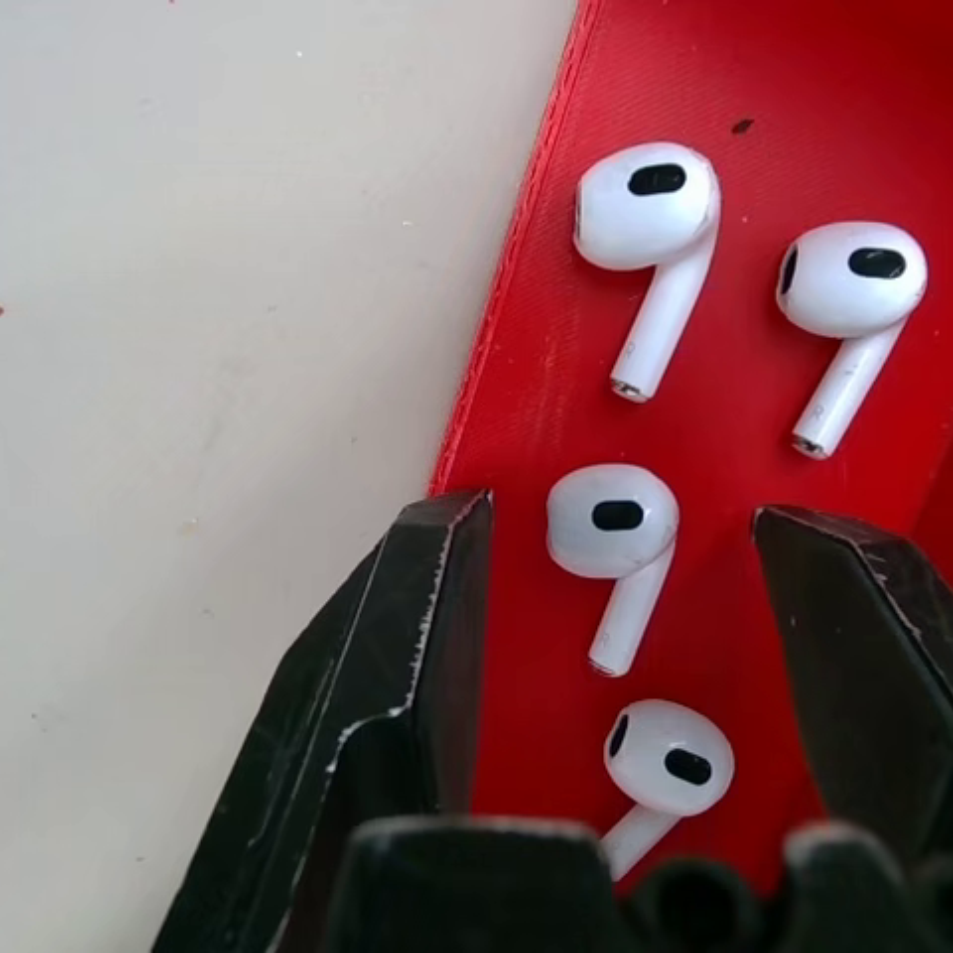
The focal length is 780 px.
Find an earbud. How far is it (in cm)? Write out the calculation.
Pixel: (648, 203)
Opposite edges: (636, 402), (651, 144)
Size in pixels = √((651 - 636)² + (402 - 144)²) = 258 px
Real size ≈ 3.2 cm
Depth = focal length × real size / size in pixels = 780 × 3.2 / 258 = 9.7 cm
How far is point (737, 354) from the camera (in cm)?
11.0
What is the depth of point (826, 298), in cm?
10.1
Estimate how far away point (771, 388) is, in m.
0.111
